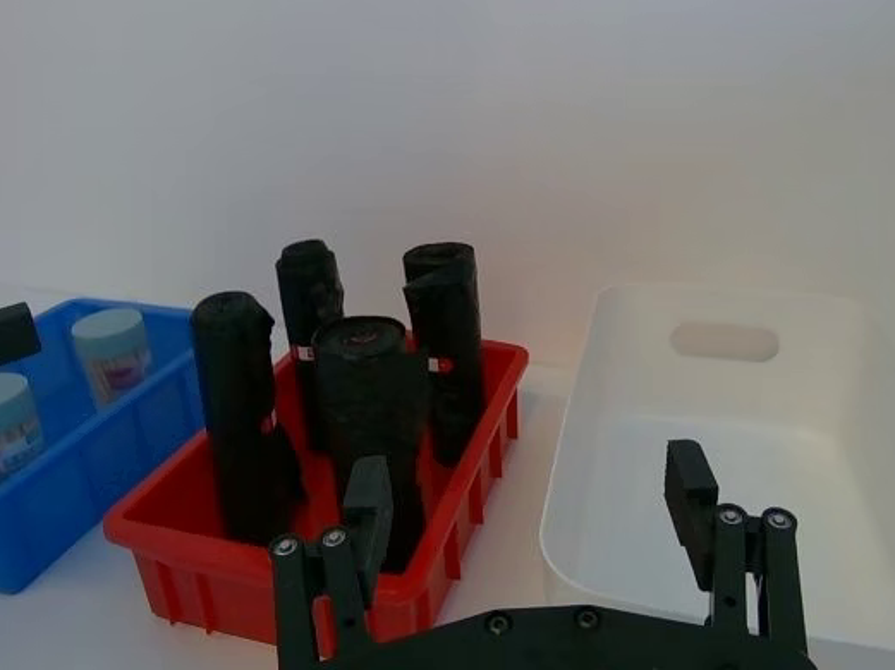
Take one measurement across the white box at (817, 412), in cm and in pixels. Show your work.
True size ≈ 19.8 cm
Edge pixels: (803, 591), (827, 297)
Size in pixels = √((827 - 803)² + (591 - 297)²) = 295 px
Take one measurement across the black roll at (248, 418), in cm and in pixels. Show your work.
True size ≈ 3.7 cm
Edge pixels: (206, 425), (273, 414)
Size in pixels = √((273 - 206)² + (425 - 414)²) = 68 px
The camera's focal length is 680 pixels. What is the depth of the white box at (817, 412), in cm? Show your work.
Distance from the camera = focal length · true size / size in pixels = 680 · 19.8 / 295 = 45.6 cm
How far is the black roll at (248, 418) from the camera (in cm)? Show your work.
Distance from the camera = focal length · true size / size in pixels = 680 · 3.7 / 68 = 37.0 cm
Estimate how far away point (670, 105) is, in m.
0.511
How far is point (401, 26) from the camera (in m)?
0.548
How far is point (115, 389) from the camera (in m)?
0.525
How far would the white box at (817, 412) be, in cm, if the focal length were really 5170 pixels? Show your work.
Distance from the camera = focal length · true size / size in pixels = 5170 · 19.8 / 295 = 347.0 cm
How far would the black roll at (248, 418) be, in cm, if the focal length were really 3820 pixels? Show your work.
Distance from the camera = focal length · true size / size in pixels = 3820 · 3.7 / 68 = 207.9 cm
